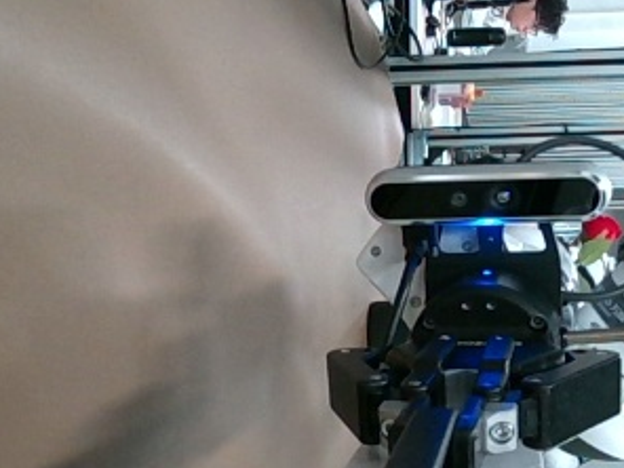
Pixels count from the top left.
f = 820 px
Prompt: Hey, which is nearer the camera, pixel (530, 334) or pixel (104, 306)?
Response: pixel (530, 334)

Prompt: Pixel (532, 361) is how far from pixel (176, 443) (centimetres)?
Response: 26.8

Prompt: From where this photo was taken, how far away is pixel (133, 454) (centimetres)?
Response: 44.3

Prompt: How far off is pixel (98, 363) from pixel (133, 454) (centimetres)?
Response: 6.5

